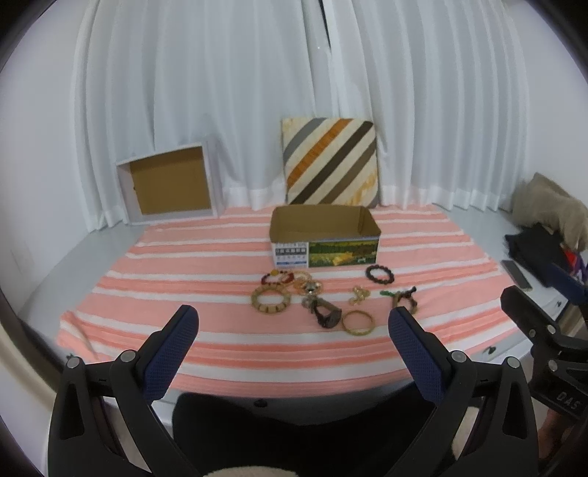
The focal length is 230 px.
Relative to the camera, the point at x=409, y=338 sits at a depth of 81 mm.
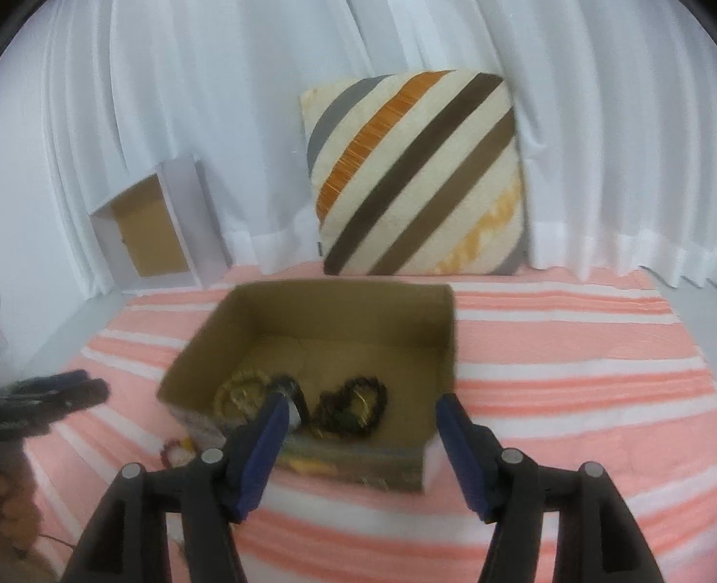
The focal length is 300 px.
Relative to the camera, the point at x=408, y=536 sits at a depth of 172 mm.
